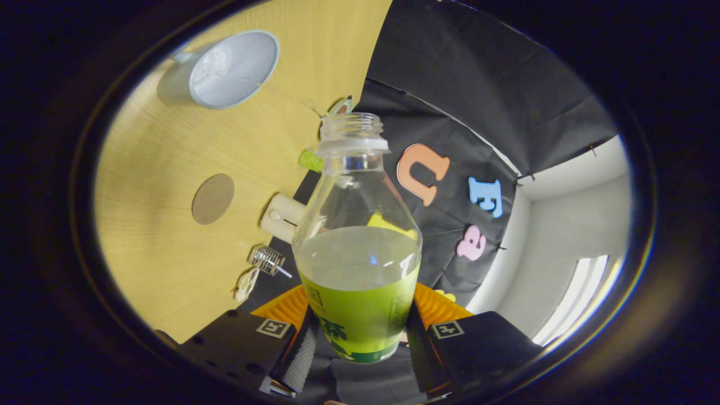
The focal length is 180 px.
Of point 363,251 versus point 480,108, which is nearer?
point 363,251

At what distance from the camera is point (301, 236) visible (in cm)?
8.3

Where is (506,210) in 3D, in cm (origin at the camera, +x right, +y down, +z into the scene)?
(104.4, 3.9, 103.3)

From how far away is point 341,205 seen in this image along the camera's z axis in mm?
80

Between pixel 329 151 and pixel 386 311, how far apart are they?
0.10 m

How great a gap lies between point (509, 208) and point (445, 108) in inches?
37.25

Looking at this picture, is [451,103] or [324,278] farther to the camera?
[451,103]

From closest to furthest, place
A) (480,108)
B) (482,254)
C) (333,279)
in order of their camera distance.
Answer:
(333,279) → (480,108) → (482,254)

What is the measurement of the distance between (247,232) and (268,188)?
206mm

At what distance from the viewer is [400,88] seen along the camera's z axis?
2.753ft

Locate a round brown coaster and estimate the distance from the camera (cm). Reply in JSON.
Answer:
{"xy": [212, 198], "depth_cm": 29.1}

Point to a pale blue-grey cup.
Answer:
[232,70]

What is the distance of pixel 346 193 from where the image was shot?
0.264ft

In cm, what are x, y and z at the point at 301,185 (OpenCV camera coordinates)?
(-29.4, -11.0, 80.2)

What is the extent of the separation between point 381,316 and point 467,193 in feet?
3.56

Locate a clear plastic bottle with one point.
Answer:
(358,235)

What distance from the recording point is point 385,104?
0.85m

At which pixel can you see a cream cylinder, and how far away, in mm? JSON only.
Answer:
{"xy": [281, 218], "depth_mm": 502}

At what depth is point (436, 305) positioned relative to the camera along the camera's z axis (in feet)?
0.30

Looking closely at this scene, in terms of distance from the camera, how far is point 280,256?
744 millimetres

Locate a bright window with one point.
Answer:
(579, 292)

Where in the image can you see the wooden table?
(163, 247)

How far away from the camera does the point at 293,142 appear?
0.55 m
